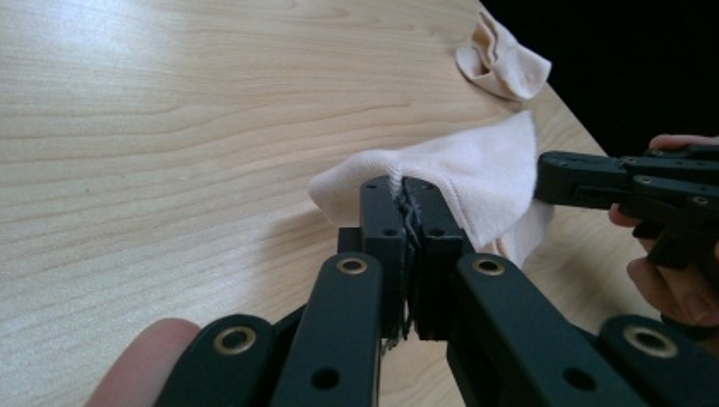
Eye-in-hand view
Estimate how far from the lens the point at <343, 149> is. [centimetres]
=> ~19.8 centimetres
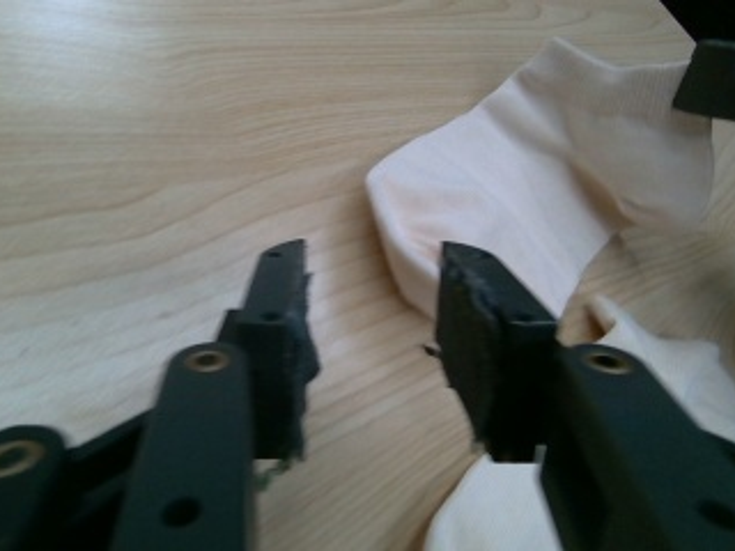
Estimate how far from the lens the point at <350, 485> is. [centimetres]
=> ~12.0 centimetres
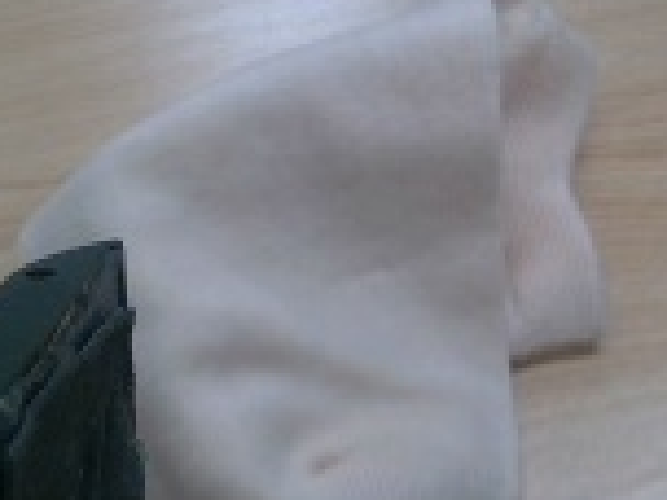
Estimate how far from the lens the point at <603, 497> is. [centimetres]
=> ~15.1 centimetres
